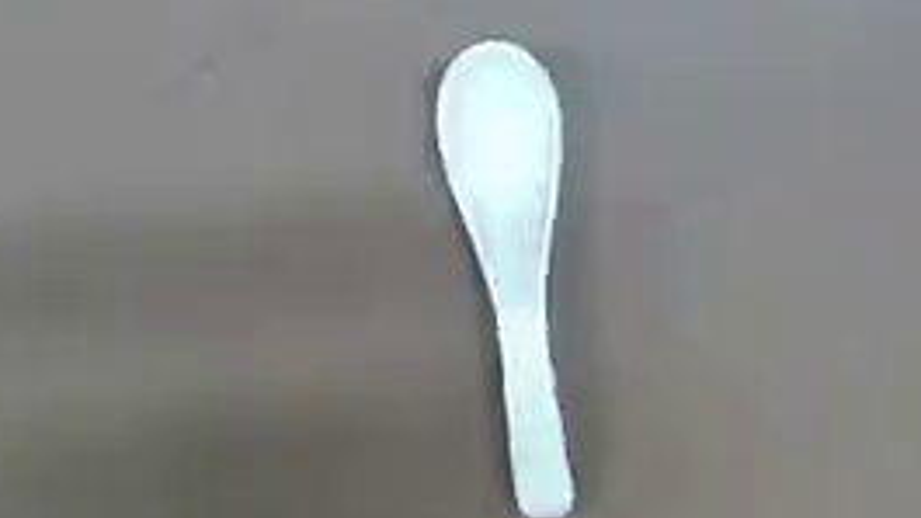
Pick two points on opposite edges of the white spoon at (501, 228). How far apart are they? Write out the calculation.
True size ~ 12.6 cm
Edges: (496, 43), (508, 456)
Size in pixels = sqrt((508 - 496)**2 + (456 - 43)**2) = 413 px
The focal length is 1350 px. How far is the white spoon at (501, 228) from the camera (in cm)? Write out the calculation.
Distance from the camera = focal length * true size / size in pixels = 1350 * 12.6 / 413 = 41.2 cm
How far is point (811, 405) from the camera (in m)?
0.41
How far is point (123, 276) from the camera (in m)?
0.41
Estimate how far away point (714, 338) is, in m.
0.41
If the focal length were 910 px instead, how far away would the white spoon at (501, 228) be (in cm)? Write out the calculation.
Distance from the camera = focal length * true size / size in pixels = 910 * 12.6 / 413 = 27.8 cm
